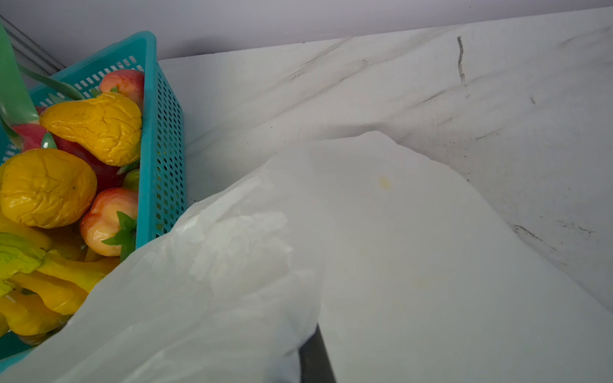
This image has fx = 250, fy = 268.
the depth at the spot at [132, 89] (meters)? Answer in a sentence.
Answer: The z-distance from the camera to the spot at [132, 89] is 0.268 metres.
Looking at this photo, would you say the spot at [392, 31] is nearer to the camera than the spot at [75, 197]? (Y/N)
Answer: N
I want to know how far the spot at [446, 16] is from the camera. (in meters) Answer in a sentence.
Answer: The spot at [446, 16] appears at a camera distance of 0.347 metres.
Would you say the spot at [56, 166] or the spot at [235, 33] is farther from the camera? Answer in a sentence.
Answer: Of the spot at [56, 166] and the spot at [235, 33], the more remote from the camera is the spot at [235, 33].
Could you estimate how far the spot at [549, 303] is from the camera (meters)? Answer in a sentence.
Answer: The estimated depth of the spot at [549, 303] from the camera is 0.215 metres.
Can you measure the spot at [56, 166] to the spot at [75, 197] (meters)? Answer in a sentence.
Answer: The real-world distance between the spot at [56, 166] and the spot at [75, 197] is approximately 0.028 metres.
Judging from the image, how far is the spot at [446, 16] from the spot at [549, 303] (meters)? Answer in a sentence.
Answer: The spot at [446, 16] and the spot at [549, 303] sit about 0.342 metres from each other.
